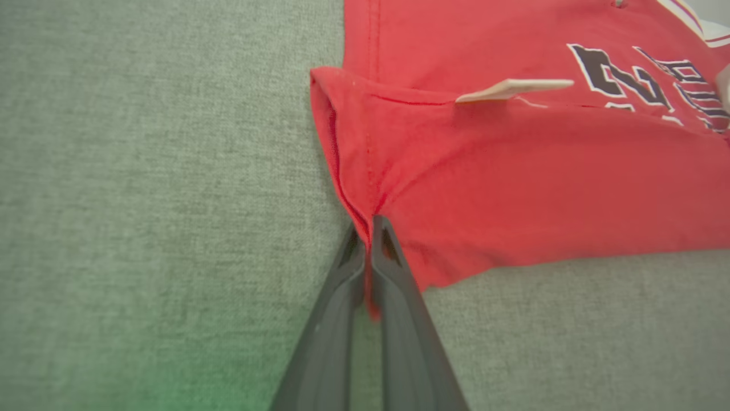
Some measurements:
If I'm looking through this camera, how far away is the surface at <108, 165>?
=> About 8.6 centimeters from the camera.
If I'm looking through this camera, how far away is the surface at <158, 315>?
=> About 7.9 centimeters from the camera.
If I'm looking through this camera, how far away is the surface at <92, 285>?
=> About 7.7 centimeters from the camera.
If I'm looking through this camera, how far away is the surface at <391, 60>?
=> About 13.1 centimeters from the camera.
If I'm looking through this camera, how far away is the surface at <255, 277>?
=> About 8.7 centimeters from the camera.
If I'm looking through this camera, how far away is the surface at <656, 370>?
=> About 11.7 centimeters from the camera.
